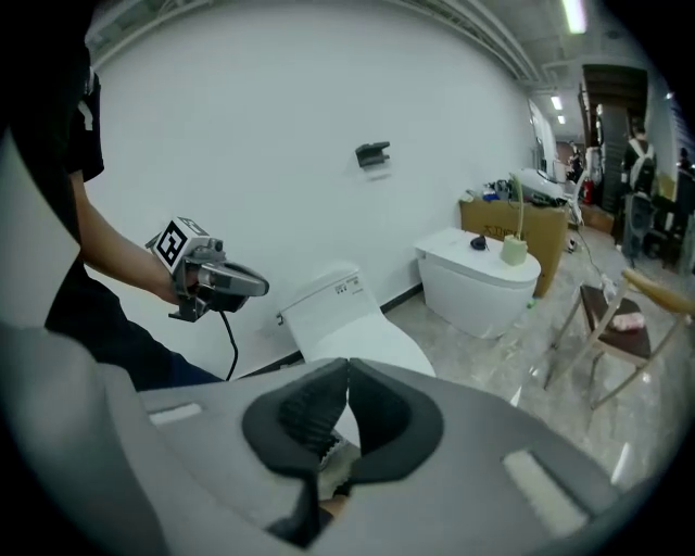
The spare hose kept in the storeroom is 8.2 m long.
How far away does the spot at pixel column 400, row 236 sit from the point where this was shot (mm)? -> 1082
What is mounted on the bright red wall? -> The wall is white; a dark holder is mounted on it.
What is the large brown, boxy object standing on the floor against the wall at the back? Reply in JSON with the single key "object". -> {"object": "cardboard box"}
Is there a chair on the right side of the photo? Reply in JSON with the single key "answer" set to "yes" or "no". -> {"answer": "yes"}
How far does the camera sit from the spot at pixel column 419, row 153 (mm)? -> 909
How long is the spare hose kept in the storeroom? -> The spare hose is 8.2 m long.
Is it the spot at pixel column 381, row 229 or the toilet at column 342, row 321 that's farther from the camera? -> spot at pixel column 381, row 229
